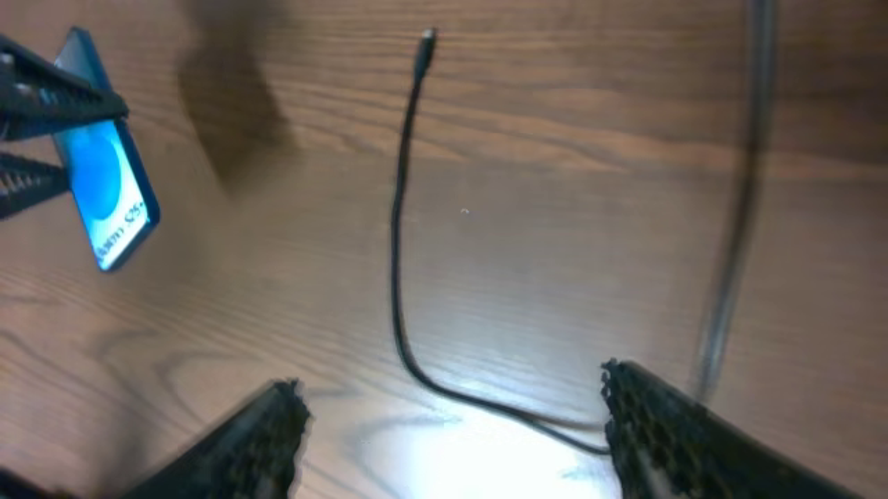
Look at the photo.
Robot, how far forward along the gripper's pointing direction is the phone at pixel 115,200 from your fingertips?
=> Something like 19cm.
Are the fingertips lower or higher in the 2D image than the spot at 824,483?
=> The fingertips are higher in the 2D image.
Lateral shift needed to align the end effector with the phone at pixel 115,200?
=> I'd say 20cm to the left.
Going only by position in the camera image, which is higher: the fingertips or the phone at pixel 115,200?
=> In the camera image, the phone at pixel 115,200 appears higher than the fingertips.
